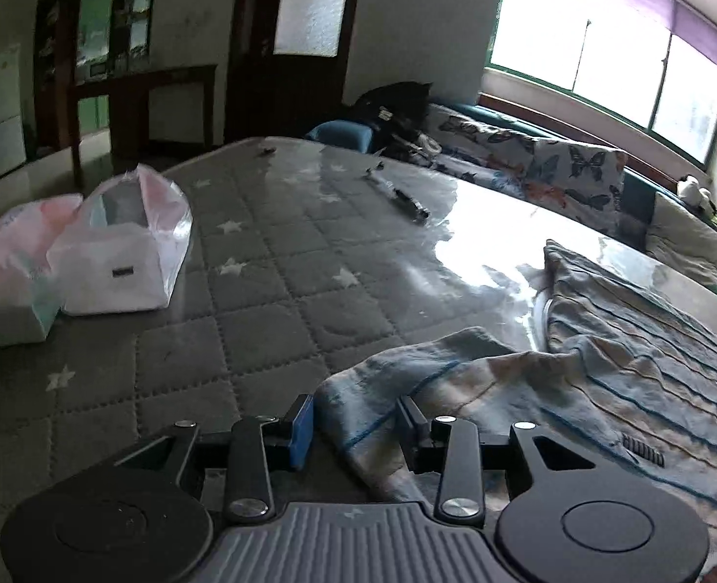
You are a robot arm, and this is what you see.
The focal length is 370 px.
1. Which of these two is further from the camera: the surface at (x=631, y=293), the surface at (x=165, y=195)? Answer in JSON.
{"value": "surface at (x=631, y=293)"}
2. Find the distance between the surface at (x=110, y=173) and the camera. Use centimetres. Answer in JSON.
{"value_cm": 217.1}
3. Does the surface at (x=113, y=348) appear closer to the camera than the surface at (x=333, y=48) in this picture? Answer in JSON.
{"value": true}
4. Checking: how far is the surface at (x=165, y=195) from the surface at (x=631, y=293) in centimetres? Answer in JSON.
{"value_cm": 48.7}
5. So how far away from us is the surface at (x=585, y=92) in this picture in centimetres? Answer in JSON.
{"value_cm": 207.2}
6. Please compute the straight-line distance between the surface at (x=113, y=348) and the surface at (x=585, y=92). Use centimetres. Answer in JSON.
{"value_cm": 310.1}
